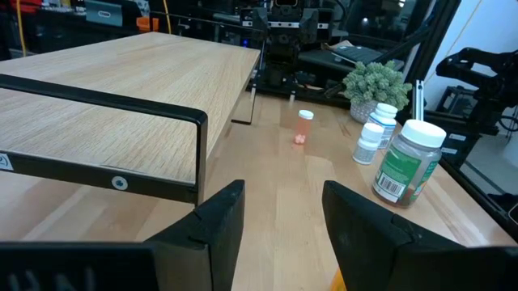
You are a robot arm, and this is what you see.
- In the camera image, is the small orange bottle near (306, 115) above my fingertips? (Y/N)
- Y
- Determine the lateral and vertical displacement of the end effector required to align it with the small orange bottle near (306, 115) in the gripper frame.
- 6.9 centimeters to the right, then 5.0 centimeters down
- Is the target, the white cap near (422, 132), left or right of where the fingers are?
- right
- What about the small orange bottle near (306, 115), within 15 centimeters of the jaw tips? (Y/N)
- N
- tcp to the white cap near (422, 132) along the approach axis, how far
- ~22.7 centimeters
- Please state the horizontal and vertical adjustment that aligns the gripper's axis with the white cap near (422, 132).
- 19.7 centimeters to the right, then 4.1 centimeters down
